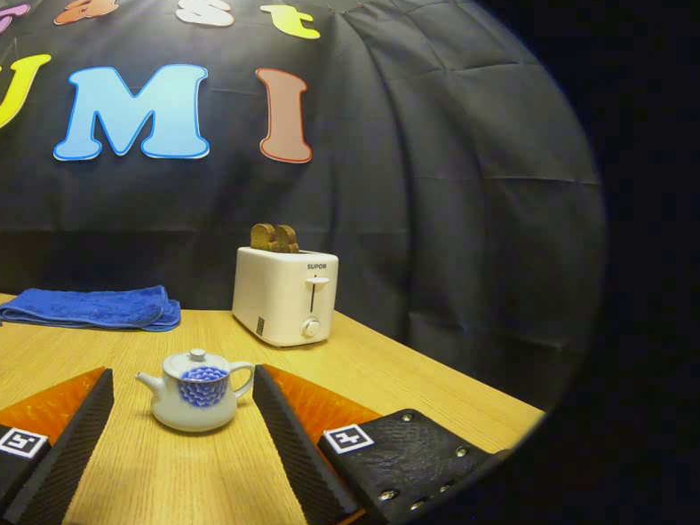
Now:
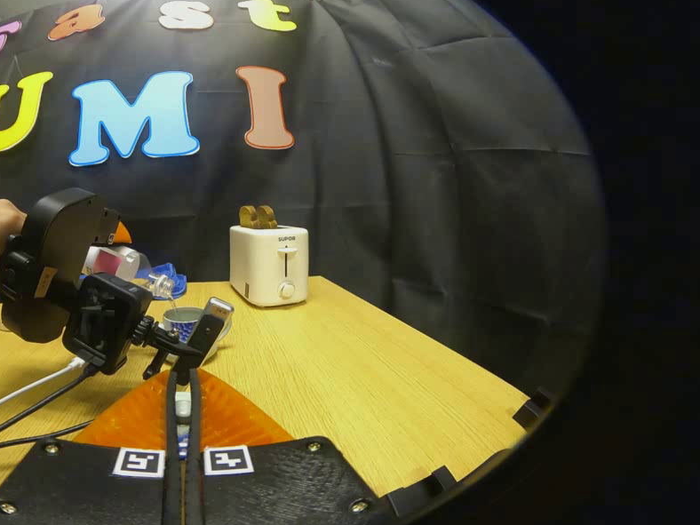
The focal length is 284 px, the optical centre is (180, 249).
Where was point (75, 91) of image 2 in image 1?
[73, 77]
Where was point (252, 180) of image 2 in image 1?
[263, 196]
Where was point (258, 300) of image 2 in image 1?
[275, 339]
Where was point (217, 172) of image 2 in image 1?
[224, 183]
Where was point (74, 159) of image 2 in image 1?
[59, 152]
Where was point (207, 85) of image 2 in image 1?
[222, 83]
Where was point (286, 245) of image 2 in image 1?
[315, 274]
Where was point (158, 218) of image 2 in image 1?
[152, 231]
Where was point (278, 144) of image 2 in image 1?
[295, 157]
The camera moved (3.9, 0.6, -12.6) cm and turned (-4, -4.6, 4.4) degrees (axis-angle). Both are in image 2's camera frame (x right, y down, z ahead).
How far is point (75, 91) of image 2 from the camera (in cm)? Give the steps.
Match in image 1: (73, 77)
Lens distortion: too large to triangulate
Depth by eye: about 68.8 cm
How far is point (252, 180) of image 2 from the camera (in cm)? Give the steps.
Match in image 1: (263, 196)
Lens distortion: too large to triangulate
Depth by eye: about 73.8 cm
